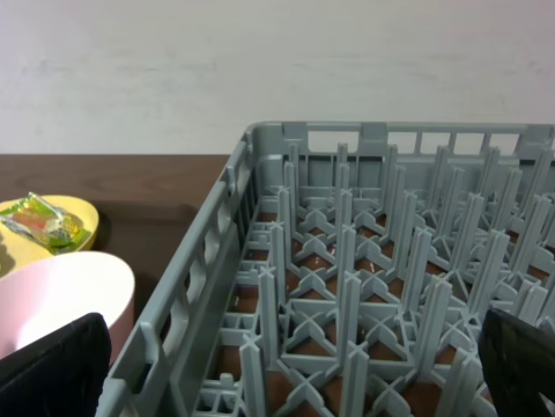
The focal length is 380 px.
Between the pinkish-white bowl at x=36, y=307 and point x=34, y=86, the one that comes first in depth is the pinkish-white bowl at x=36, y=307.
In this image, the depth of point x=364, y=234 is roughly 42 cm.
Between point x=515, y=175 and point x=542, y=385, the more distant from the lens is point x=515, y=175.
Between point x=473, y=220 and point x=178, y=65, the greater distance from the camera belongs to point x=178, y=65.
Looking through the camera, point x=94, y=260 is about 33 cm away.
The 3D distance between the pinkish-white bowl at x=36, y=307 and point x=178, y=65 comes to 39 cm.
